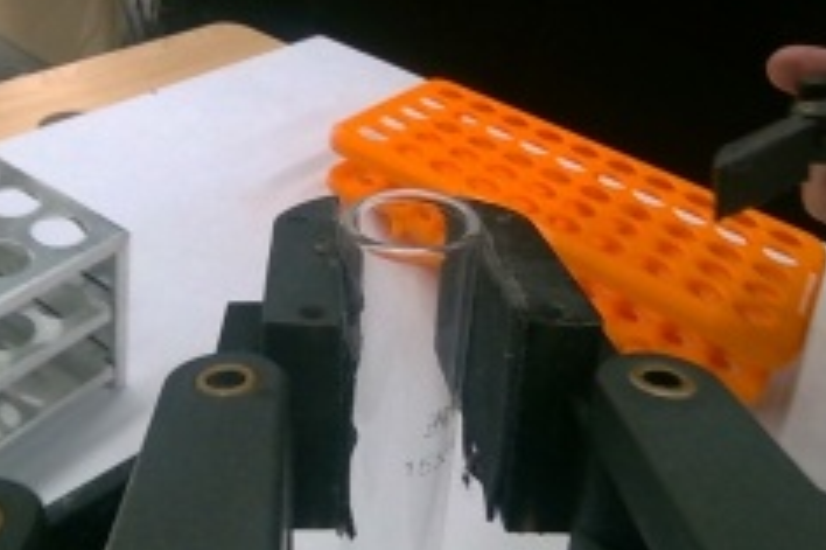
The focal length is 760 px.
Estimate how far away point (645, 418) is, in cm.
6.8
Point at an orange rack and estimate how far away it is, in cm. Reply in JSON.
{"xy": [701, 285], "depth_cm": 34.4}
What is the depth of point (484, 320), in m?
0.088
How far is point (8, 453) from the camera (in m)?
0.270
